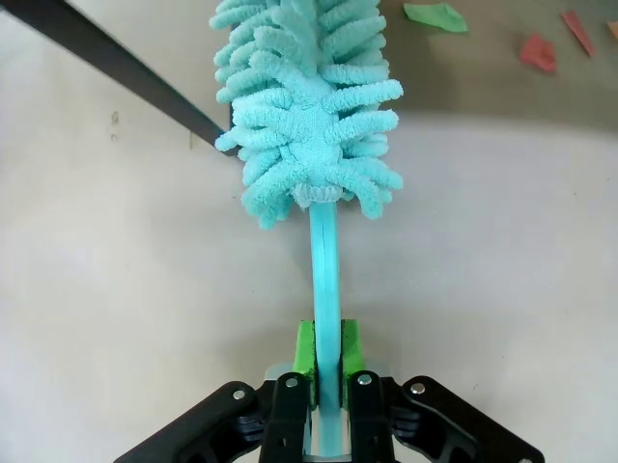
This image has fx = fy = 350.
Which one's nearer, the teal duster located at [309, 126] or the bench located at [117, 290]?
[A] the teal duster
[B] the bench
[A] the teal duster

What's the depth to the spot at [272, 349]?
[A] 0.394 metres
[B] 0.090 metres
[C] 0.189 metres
[C] 0.189 metres

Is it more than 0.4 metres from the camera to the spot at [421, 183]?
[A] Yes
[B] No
[B] No

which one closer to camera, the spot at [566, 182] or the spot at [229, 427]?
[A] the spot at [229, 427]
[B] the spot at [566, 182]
[A] the spot at [229, 427]

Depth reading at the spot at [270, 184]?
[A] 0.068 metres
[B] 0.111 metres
[B] 0.111 metres

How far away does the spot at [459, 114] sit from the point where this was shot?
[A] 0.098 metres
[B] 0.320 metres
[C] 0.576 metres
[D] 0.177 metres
[D] 0.177 metres

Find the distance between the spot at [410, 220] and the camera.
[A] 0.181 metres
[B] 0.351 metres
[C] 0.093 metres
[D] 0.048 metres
[A] 0.181 metres

